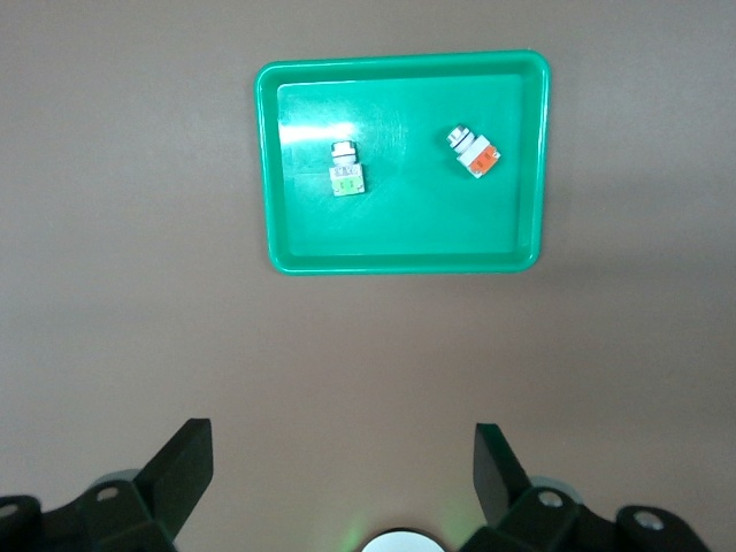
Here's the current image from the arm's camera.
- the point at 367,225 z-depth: 22.6 inches
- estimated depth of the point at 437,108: 20.9 inches
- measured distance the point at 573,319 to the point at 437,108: 12.8 inches
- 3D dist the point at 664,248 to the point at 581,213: 4.6 inches
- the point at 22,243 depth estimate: 23.8 inches
